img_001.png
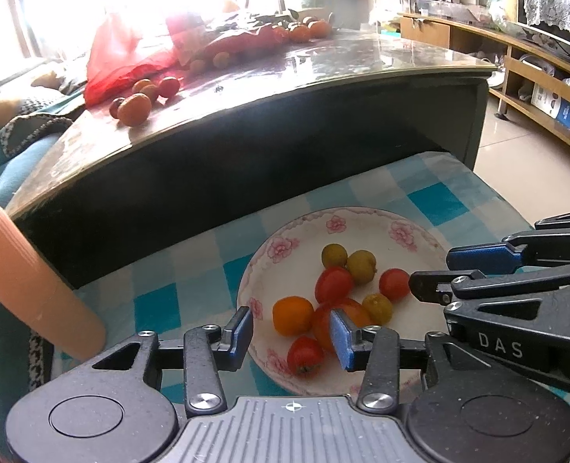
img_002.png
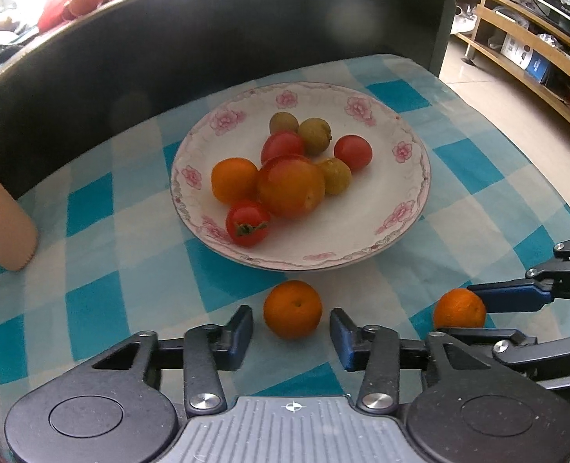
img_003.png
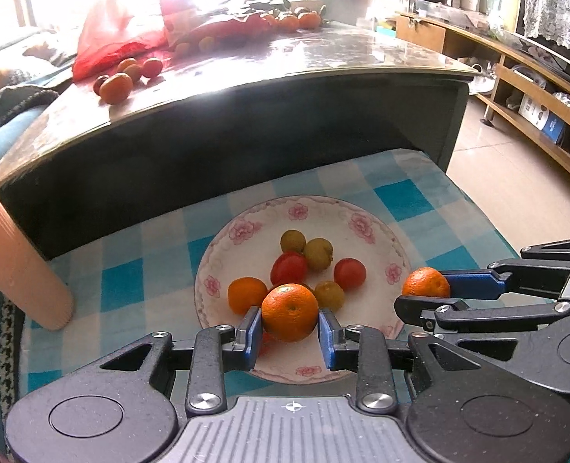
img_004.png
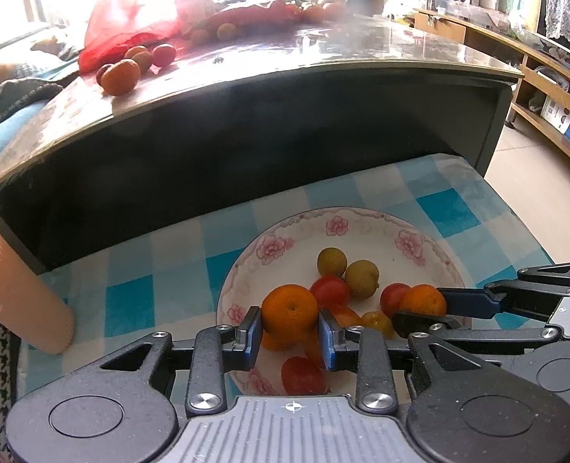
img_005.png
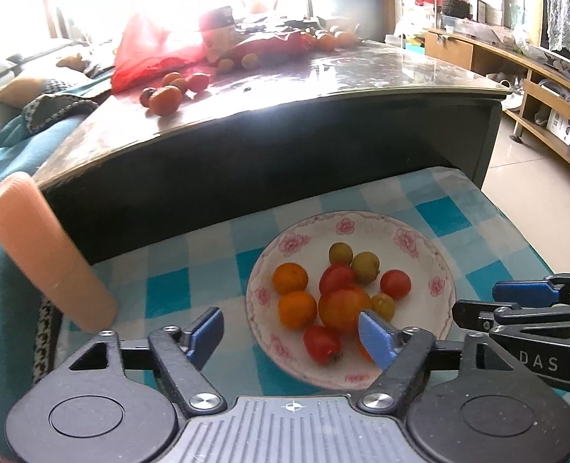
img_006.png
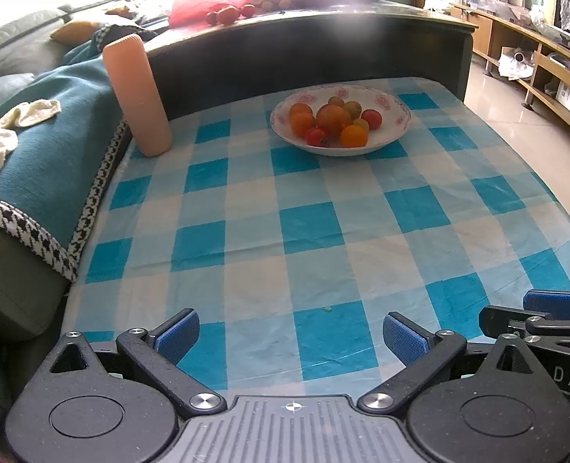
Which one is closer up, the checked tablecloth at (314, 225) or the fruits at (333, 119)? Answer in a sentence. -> Of the checked tablecloth at (314, 225) and the fruits at (333, 119), the lower depth value goes to the checked tablecloth.
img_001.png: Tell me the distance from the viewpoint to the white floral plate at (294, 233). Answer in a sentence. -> The image puts the white floral plate at (294, 233) at a depth of 28.3 centimetres.
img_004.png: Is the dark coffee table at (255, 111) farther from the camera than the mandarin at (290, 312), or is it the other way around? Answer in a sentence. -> From the camera's viewpoint, the farther of the dark coffee table at (255, 111) and the mandarin at (290, 312) is the dark coffee table.
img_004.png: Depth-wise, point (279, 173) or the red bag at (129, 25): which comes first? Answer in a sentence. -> Comparing how far point (279, 173) and the red bag at (129, 25) are from the camera, the nearer is point (279, 173).
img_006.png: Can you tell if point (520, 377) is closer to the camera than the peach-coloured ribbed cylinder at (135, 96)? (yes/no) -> Yes
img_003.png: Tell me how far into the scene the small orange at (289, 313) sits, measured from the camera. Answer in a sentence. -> The image puts the small orange at (289, 313) at a depth of 14.1 centimetres.
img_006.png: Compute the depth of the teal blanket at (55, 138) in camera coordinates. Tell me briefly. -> The teal blanket at (55, 138) sits 25.9 centimetres from the camera.
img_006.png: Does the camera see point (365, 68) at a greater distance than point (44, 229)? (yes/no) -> Yes
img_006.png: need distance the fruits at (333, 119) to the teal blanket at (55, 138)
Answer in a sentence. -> In the real scene, the fruits at (333, 119) and the teal blanket at (55, 138) are separated by 34.1 centimetres, point to point.
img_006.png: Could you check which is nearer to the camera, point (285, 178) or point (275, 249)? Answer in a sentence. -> Between point (285, 178) and point (275, 249), the one more in the foreground is point (275, 249).
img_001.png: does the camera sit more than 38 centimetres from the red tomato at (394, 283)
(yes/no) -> No
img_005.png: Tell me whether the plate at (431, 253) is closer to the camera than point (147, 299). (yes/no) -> Yes
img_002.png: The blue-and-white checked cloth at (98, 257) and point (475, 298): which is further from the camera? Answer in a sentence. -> When the blue-and-white checked cloth at (98, 257) and point (475, 298) are compared by camera distance, the farther is the blue-and-white checked cloth at (98, 257).
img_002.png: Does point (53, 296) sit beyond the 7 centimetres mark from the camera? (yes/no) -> Yes
